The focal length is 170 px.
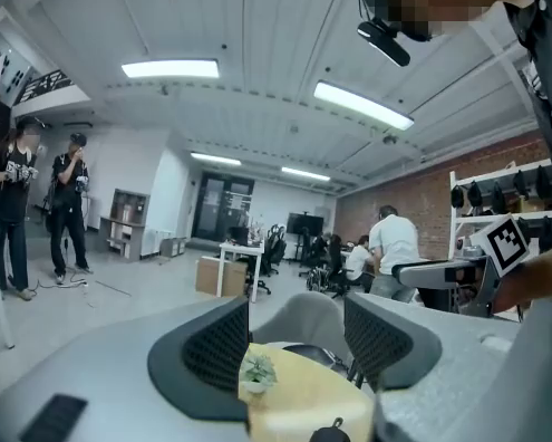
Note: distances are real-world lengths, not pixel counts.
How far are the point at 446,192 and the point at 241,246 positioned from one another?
3443mm

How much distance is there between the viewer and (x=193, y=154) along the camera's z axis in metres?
3.872

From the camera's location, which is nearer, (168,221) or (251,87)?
(251,87)

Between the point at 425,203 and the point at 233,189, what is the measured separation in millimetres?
4855

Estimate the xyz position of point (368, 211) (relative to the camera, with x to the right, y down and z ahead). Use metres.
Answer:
(2.471, -0.238, 4.076)

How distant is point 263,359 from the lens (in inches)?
14.02

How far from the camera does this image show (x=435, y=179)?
211.3 centimetres

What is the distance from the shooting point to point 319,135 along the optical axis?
291.7 cm

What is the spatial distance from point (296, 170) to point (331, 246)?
2.244 meters

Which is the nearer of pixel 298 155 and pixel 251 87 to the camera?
pixel 251 87

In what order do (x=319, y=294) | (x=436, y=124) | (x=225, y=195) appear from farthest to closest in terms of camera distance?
(x=225, y=195) → (x=436, y=124) → (x=319, y=294)

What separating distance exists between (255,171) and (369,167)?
317.4 centimetres

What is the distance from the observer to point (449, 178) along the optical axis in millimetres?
1813

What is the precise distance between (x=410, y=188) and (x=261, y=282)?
3506 millimetres

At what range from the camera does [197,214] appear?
5.037 meters

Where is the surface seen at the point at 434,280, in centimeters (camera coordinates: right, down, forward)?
(19.6, 8.0, 15.2)

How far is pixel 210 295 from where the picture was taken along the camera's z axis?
2.387 m

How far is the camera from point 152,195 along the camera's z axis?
3272 mm

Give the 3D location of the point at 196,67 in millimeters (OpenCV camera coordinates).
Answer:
(-859, -1517, 1275)

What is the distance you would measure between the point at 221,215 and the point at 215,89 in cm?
352.8

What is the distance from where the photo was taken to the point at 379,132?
2301 mm

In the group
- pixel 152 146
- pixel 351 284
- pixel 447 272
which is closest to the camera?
pixel 447 272

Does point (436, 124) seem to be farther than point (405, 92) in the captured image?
Yes
